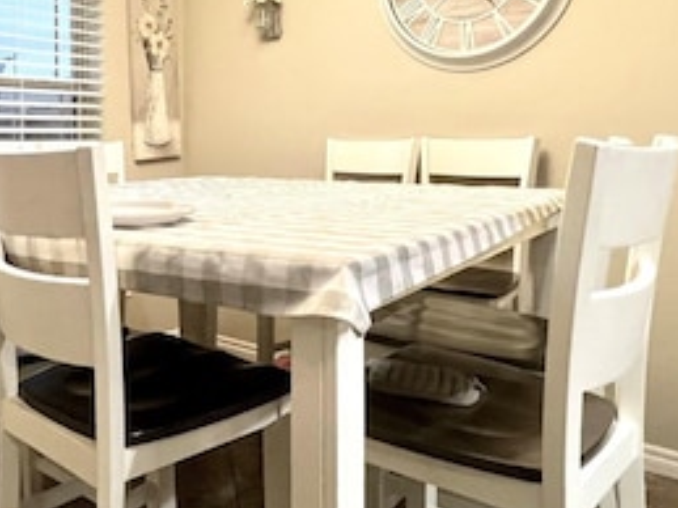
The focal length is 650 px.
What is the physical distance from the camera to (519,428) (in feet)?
3.94

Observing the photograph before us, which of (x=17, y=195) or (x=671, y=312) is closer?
(x=17, y=195)

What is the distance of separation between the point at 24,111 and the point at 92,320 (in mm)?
2027

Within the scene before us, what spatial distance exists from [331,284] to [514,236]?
2.20 feet

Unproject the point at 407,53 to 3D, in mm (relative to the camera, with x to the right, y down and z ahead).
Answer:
(259, -825, 2653)

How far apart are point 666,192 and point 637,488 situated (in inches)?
20.7

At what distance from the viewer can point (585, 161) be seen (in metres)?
0.93

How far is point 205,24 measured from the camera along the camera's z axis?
313 cm

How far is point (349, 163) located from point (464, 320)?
1.14m

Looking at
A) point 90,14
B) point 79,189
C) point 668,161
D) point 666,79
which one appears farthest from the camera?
point 90,14

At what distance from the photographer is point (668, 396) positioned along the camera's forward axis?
2.44 metres

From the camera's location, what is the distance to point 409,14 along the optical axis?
103 inches

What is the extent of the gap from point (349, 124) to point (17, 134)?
143cm

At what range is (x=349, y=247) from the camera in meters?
0.93

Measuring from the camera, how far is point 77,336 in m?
0.94

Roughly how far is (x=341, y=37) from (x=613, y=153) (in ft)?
6.66

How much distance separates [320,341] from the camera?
0.85 metres

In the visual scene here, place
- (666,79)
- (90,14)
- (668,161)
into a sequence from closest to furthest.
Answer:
(668,161) < (666,79) < (90,14)

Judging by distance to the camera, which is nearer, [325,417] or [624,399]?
[325,417]

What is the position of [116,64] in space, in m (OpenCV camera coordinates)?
(-1.06, -0.90, 2.87)

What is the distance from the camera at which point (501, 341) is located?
5.09 feet

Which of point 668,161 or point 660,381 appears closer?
point 668,161

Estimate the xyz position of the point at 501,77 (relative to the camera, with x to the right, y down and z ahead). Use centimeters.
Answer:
(57, -67, 250)
